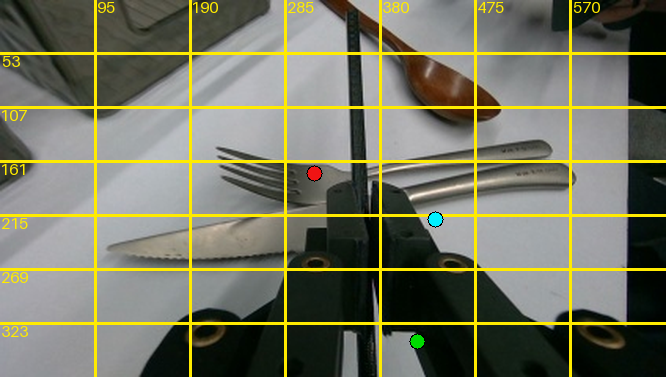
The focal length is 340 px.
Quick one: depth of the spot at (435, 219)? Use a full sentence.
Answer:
Seen from the camera, the spot at (435, 219) lies at a depth of 6.3 inches.
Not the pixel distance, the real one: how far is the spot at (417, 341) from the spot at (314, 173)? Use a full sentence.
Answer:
The actual distance between the spot at (417, 341) and the spot at (314, 173) is close to 3.9 inches.
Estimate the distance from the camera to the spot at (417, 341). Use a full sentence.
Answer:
The spot at (417, 341) appears at a camera distance of 3.1 inches.
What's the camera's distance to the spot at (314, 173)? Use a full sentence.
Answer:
The picture puts the spot at (314, 173) at a depth of 6.5 inches.
